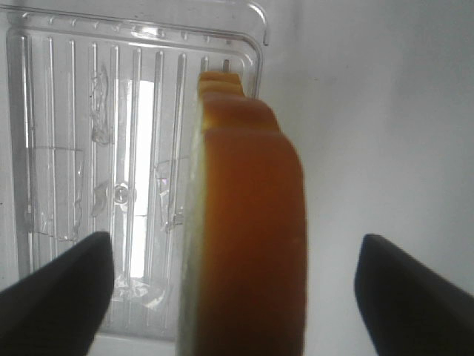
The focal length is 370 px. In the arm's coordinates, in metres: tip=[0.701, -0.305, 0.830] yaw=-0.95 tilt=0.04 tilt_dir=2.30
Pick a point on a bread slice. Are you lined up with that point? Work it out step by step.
Bread slice: pixel (248, 222)
Where the gripper would land: (240, 168)
Offset right in the image: about 0.002 m
Offset up in the image: about 0.039 m (measured parallel to the ground, though from here the point appears below the landing spot)
Image right, in the arm's axes = (cos(yaw), sin(yaw)) = (cos(-0.95), sin(-0.95)) = (0.582, -0.813)
Image up, in the arm's axes = (-sin(yaw), cos(yaw)) = (0.813, 0.582)
Move = offset right * image right + offset up * image up = 0.002 * (0.582, -0.813) + 0.039 * (0.813, 0.582) = (0.033, 0.021) m
New position = tip + move = (0.701, -0.305) + (0.033, 0.021) = (0.734, -0.284) m
Length of the move = sqrt(0.033^2 + 0.021^2) = 0.039 m
Lined up (within 0.02 m)? 0.039 >= 0.02, so no
